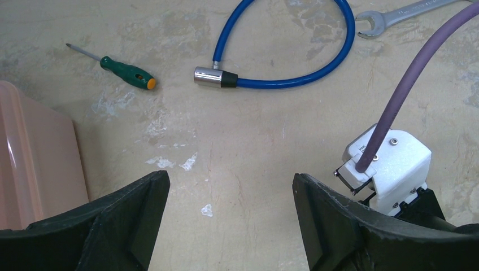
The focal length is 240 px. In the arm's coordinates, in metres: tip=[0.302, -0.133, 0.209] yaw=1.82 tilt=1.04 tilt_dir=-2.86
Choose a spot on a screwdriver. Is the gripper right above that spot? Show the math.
Screwdriver: pixel (134, 75)
Where the gripper would land: (241, 181)
Offset right in the picture ~ -0.150 m
Offset up in the picture ~ 0.143 m
Picture right, in the arm's axes = (cos(yaw), sin(yaw)) = (cos(1.82), sin(1.82)) = (-0.247, 0.969)
Picture up, in the arm's axes = (-sin(yaw), cos(yaw)) = (-0.969, -0.247)
Move = offset right * picture right + offset up * picture up = -0.150 * (-0.247, 0.969) + 0.143 * (-0.969, -0.247) = (-0.102, -0.181) m
Goal = tip + move = (0.302, -0.133) + (-0.102, -0.181) = (0.200, -0.314) m
Distance to move = sqrt((-0.102)**2 + (-0.181)**2) = 0.208 m
Lined up (within 0.02 m)? 0.208 >= 0.02, so no
